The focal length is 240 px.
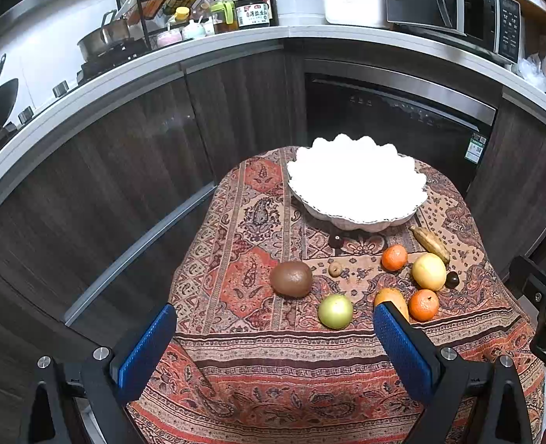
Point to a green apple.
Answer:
(335,311)

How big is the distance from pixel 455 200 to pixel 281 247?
1.409 feet

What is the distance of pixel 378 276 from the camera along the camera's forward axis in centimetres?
35.7

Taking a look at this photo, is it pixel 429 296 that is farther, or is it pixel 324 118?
pixel 324 118

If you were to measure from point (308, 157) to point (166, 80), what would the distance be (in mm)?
362

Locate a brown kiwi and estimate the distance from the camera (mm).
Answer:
[291,279], 323 mm

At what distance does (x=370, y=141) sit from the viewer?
1.711 ft

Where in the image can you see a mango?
[393, 297]

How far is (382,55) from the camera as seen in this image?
0.480m

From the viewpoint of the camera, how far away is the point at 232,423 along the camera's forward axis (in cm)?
21.6

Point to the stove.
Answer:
[113,57]

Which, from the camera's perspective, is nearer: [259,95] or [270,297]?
[270,297]

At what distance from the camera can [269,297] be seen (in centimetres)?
35.3

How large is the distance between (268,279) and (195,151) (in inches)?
15.22

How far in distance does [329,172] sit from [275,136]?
1.115 feet

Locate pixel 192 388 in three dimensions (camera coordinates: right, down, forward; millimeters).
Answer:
(-103, 207, 236)

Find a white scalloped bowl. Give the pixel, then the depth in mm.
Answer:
(357, 184), 508 mm

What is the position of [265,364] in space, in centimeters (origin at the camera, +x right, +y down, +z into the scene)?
(-1.0, 19.0, 27.9)

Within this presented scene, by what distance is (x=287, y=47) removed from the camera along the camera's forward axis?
2.033 ft

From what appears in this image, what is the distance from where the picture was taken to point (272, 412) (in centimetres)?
23.6

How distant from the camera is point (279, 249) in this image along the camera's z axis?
0.414 m

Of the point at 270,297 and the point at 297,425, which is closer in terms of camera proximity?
the point at 297,425

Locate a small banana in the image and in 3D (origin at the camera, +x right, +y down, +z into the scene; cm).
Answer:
[430,244], at (28.1, 3.6, 35.9)
